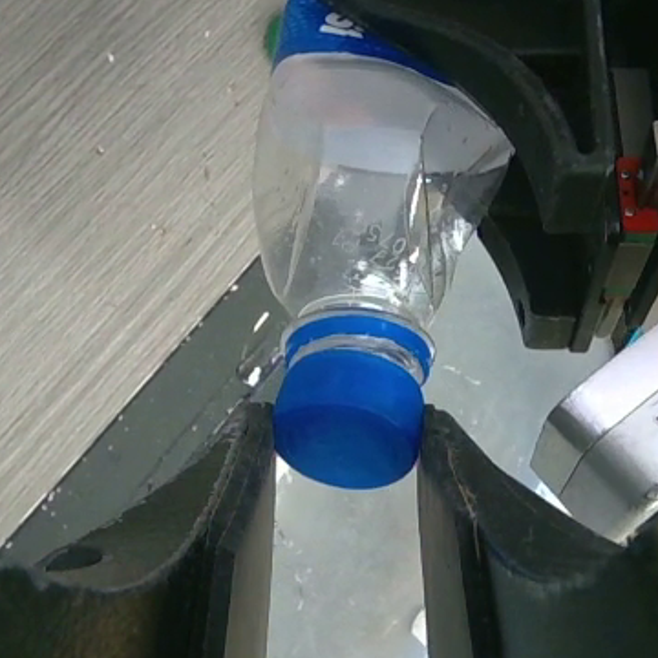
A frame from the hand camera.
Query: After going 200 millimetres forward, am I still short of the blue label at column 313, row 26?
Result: No
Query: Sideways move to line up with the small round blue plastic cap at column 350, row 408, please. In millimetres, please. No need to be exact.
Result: Around 1 millimetre right.
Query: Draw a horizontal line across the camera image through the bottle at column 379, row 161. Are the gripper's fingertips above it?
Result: No.
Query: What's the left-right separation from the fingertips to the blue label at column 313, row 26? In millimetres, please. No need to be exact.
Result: 8 millimetres left, roughly.
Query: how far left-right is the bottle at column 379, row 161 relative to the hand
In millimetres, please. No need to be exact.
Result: 8 millimetres right to line up with the bottle at column 379, row 161.
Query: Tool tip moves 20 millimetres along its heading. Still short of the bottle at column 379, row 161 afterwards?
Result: Yes
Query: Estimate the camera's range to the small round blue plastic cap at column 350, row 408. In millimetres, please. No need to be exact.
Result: That's 127 millimetres.
